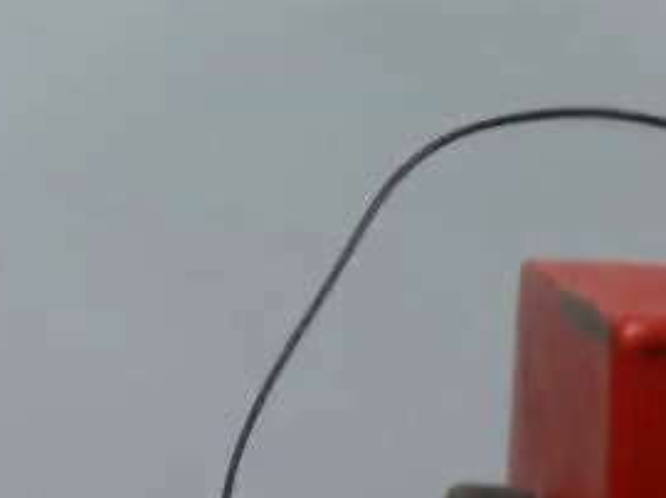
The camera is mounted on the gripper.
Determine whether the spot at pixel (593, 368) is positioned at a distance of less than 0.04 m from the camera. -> no
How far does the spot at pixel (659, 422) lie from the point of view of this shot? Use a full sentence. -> The spot at pixel (659, 422) has a depth from the camera of 0.093 m.
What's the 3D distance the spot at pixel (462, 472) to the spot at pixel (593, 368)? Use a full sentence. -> The spot at pixel (462, 472) and the spot at pixel (593, 368) sit about 0.157 m from each other.
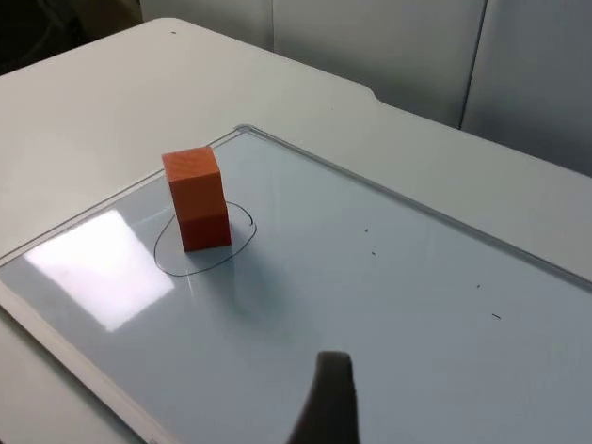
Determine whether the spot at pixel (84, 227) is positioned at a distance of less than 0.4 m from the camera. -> no
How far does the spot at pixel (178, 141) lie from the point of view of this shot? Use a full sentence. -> The spot at pixel (178, 141) has a depth from the camera of 0.794 m.
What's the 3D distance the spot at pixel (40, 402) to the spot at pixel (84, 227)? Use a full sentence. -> The spot at pixel (40, 402) and the spot at pixel (84, 227) sit about 0.224 m from each other.
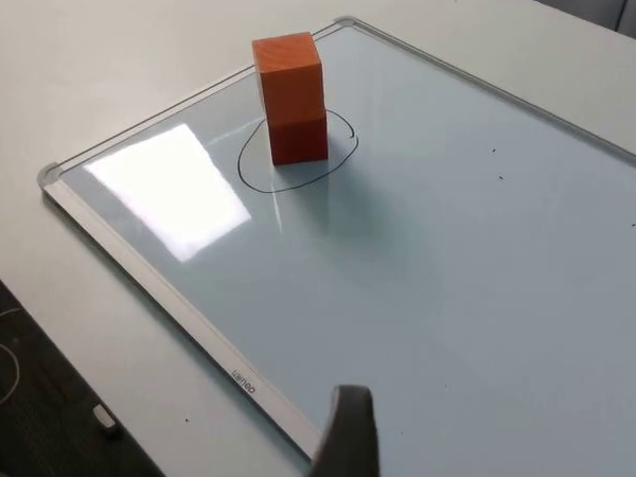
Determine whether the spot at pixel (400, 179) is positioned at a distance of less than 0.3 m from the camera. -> no
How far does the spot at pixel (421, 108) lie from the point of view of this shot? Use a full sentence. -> The spot at pixel (421, 108) has a depth from the camera of 0.640 m.
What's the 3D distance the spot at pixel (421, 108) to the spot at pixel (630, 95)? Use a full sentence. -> The spot at pixel (421, 108) and the spot at pixel (630, 95) sit about 0.210 m from each other.
